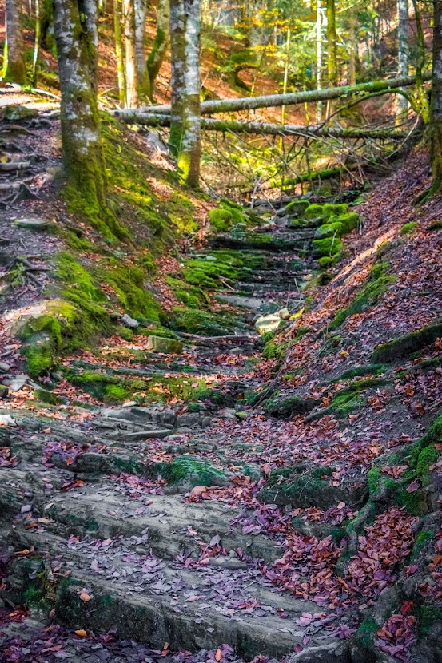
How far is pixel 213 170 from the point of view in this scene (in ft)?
79.0

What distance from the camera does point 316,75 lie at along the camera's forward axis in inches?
1285

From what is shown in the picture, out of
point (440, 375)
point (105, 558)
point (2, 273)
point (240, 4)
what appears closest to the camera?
point (105, 558)

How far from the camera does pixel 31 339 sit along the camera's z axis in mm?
8404

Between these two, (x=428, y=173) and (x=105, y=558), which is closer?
(x=105, y=558)

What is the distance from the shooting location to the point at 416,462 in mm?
4567

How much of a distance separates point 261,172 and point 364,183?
4.44 metres

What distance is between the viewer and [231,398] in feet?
28.1

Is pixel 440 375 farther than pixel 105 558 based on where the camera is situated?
Yes

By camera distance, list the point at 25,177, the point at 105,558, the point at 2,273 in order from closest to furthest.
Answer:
1. the point at 105,558
2. the point at 2,273
3. the point at 25,177

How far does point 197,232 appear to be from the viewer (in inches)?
638

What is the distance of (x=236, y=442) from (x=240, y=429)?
51cm

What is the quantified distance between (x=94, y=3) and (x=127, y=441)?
917 cm

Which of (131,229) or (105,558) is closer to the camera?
(105,558)

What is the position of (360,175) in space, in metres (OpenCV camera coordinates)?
(4.74, -5.29, 19.84)

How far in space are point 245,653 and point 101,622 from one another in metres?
1.07

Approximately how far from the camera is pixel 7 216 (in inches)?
451

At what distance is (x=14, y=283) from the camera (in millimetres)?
9563

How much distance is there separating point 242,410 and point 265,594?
4019 millimetres

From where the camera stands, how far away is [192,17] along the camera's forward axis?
16316 millimetres

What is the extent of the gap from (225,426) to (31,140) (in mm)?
9774

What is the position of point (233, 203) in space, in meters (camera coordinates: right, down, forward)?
(0.41, -4.14, 18.92)

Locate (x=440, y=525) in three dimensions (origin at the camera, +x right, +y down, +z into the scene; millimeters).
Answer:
(1444, 1278, 3858)
